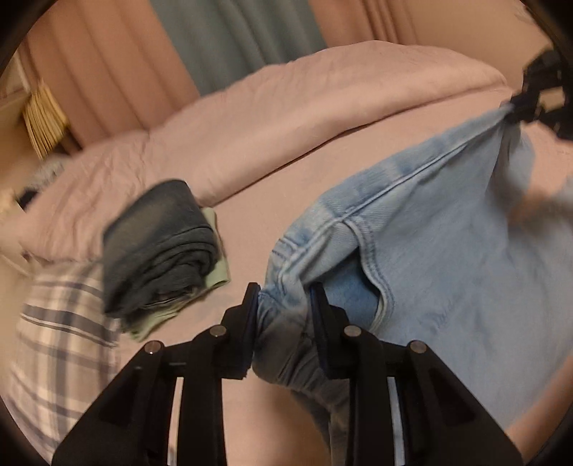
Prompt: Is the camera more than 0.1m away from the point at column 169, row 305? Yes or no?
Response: Yes.

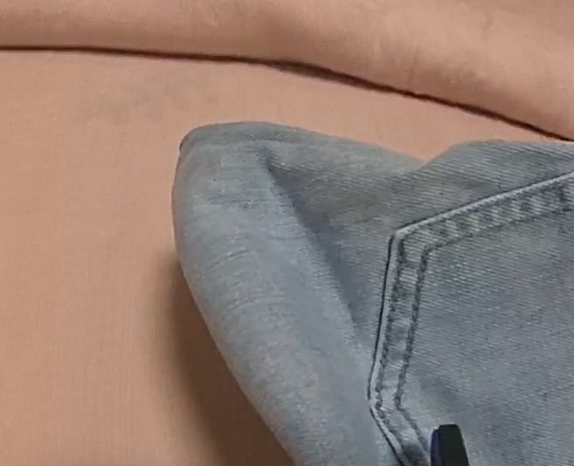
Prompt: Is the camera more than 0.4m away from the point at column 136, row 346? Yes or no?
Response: No.

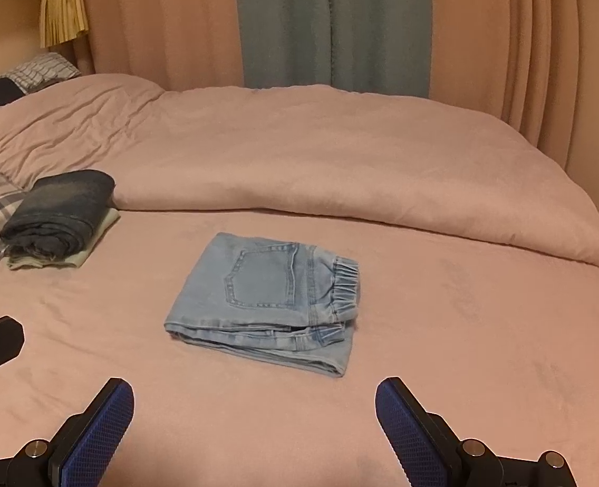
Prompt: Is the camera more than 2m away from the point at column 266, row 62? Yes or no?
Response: No.

